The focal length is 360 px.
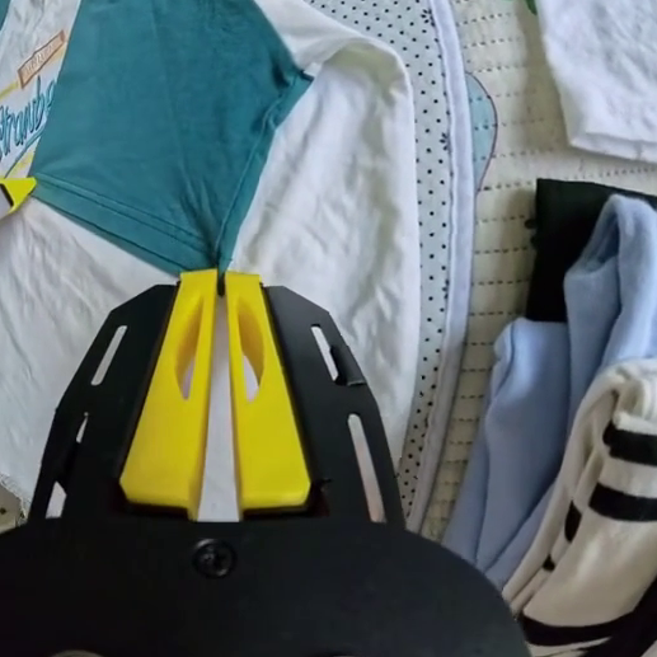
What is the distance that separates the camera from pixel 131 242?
190mm

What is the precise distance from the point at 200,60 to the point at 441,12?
0.133 m

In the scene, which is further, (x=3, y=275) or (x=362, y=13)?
(x=3, y=275)

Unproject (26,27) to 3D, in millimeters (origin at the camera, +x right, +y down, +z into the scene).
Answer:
(-278, -301, 183)

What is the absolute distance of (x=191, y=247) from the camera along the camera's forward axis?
17.9 centimetres

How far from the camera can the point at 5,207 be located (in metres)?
0.185

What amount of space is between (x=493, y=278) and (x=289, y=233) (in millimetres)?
101

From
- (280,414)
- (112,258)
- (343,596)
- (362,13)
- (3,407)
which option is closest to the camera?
(343,596)

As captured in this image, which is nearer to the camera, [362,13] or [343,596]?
[343,596]

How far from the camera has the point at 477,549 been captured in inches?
7.04

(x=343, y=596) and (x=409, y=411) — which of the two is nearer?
(x=343, y=596)

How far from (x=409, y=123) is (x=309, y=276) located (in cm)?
8.5

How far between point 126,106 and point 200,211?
9.5 cm

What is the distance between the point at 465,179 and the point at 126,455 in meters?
0.166

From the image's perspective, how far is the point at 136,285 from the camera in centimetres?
19.5

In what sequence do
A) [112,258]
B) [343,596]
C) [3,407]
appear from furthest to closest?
[3,407]
[112,258]
[343,596]

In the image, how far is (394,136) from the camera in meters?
0.148

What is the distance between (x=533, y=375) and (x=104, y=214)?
0.824 ft

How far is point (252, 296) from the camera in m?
0.105

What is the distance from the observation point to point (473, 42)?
139 millimetres

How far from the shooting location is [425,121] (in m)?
0.149

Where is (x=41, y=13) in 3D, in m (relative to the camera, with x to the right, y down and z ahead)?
(-0.248, -0.300, 0.175)

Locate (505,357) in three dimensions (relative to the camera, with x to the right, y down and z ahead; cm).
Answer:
(7.2, 1.3, 14.2)
